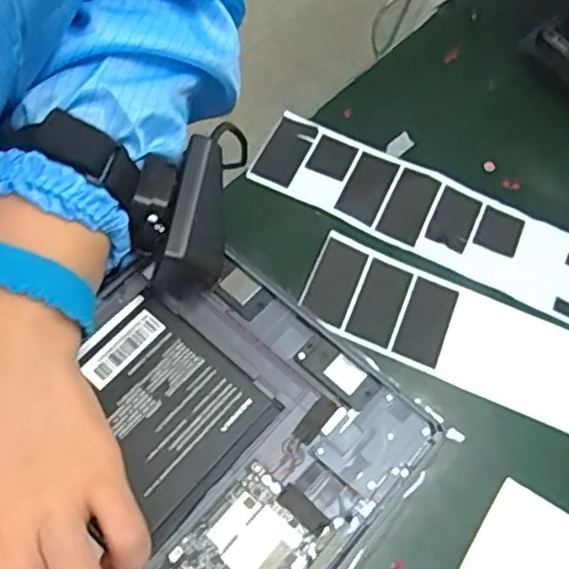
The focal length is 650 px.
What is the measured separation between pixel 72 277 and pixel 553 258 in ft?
0.90

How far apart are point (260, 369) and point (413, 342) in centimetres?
9.2

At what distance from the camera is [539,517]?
0.32 meters

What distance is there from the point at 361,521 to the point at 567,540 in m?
0.11

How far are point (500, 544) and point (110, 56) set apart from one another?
0.948 feet

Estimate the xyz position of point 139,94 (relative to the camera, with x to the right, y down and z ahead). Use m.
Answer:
(-0.066, -0.086, 0.298)

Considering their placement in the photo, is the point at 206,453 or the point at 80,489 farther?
the point at 206,453

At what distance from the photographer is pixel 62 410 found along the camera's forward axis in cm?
24.8

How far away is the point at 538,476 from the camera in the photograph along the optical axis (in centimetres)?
32.6

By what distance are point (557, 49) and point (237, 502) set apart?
0.34 meters

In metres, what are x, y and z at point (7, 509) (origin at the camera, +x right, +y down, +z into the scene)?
(-0.101, 0.082, 0.227)

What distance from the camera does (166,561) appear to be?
26.5 cm

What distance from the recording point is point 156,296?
319mm

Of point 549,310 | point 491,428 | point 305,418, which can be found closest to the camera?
point 305,418

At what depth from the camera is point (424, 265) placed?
376mm

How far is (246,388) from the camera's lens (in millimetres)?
304

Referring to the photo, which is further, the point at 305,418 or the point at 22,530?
the point at 305,418

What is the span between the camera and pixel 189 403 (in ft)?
0.97

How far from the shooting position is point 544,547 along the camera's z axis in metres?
0.31

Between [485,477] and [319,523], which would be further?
[485,477]

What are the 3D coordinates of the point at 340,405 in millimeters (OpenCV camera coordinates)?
(26, 57, 306)

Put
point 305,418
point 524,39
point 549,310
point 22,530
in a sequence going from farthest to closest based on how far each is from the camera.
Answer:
point 524,39 > point 549,310 > point 305,418 > point 22,530

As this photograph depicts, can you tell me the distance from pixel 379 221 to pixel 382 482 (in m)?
0.16
